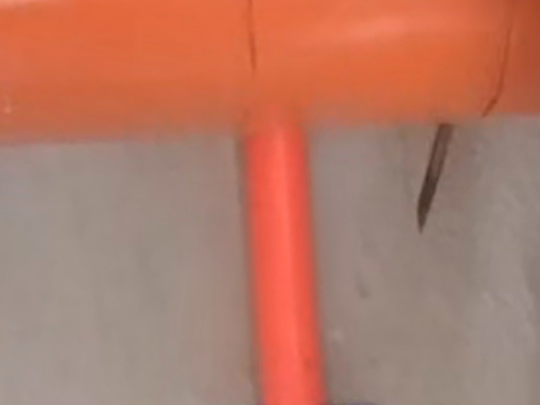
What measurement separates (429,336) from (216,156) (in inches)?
4.46

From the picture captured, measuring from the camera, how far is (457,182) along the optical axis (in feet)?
1.61

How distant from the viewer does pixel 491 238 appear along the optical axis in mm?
493

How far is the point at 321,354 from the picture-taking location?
1.602ft

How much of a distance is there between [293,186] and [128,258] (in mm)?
78

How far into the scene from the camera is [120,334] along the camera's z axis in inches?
19.80

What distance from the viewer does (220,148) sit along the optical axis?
496 millimetres

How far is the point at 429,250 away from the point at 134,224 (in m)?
0.12

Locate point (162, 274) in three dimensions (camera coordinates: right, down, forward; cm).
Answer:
(-4.5, 3.0, 50.2)

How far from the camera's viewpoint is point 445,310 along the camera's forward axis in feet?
1.63

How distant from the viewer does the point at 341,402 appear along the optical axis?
49.4 centimetres

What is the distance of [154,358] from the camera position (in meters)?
0.50

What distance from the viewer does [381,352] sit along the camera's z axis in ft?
1.62

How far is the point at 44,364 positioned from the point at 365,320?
134 mm

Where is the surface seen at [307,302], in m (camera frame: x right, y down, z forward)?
(0.015, 0.039, 0.481)

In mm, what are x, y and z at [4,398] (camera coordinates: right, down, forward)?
(-111, 82, 504)
